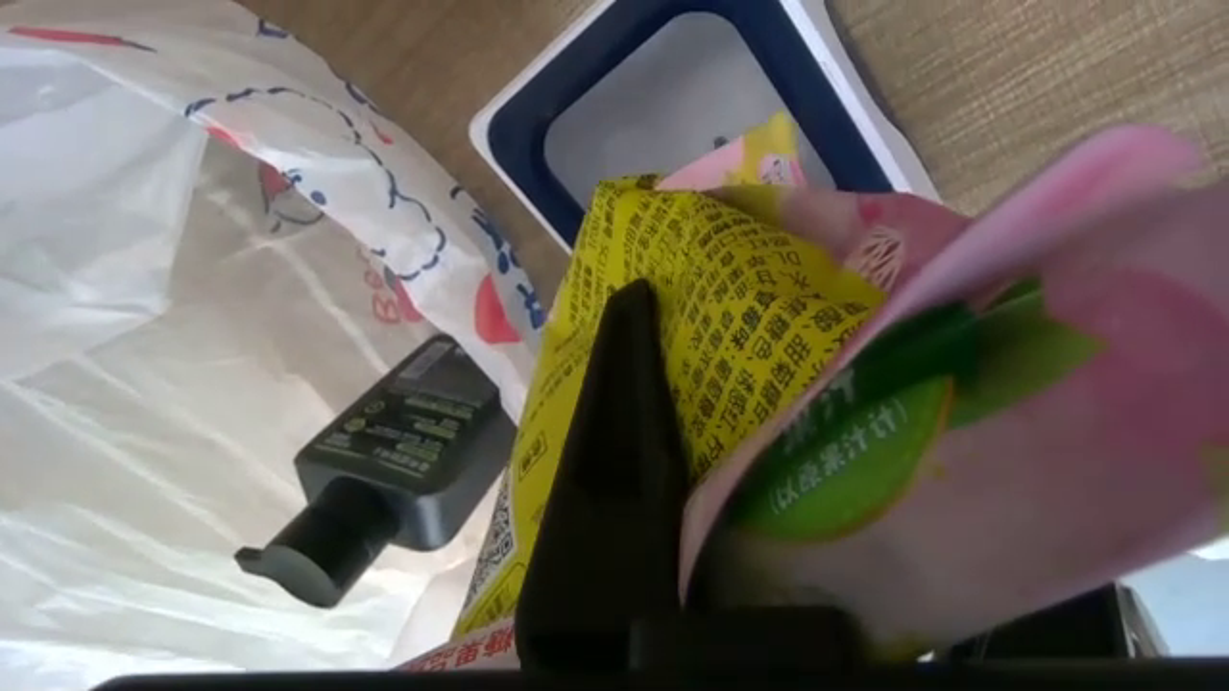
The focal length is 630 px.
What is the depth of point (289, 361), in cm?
34.4
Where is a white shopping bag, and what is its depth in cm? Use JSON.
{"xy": [250, 246], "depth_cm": 32.3}
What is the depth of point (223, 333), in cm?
32.1
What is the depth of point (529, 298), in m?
0.248
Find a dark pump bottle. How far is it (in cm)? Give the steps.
Pixel: (398, 469)
Edges: (325, 428), (430, 548)
Size in the image = sqrt((430 - 325)**2 + (548 - 428)**2) = 159 px
Physical size ~ 6.5 cm
Depth = focal length * physical size / size in the image = 630 * 6.5 / 159 = 25.8 cm
